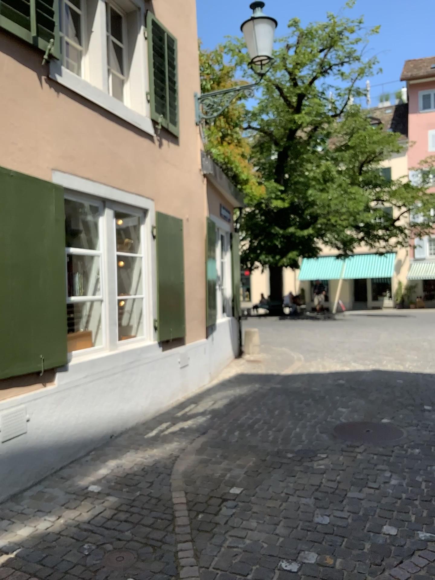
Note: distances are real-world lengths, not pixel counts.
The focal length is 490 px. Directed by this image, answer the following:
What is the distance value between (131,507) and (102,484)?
430mm

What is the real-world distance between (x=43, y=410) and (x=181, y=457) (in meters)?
1.19

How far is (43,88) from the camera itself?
3.86 metres

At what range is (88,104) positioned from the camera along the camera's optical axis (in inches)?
176

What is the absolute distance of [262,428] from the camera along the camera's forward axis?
15.8 feet

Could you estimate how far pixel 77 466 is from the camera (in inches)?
153

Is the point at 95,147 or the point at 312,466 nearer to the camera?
the point at 312,466

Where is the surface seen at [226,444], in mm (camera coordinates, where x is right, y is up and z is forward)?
(73, -1402, 4395)

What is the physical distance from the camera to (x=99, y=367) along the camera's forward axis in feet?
14.3

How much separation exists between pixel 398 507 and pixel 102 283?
10.5 ft

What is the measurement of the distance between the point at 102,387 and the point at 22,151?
2132mm

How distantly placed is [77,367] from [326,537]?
2368 millimetres

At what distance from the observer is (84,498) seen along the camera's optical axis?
337cm

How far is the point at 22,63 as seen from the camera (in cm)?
365

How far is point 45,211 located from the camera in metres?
3.77

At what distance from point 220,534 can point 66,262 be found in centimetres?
249

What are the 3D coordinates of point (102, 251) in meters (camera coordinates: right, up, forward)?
(-1.16, 0.37, 4.86)

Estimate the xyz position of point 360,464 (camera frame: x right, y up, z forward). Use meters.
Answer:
(1.13, -1.40, 3.88)

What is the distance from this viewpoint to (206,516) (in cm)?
313
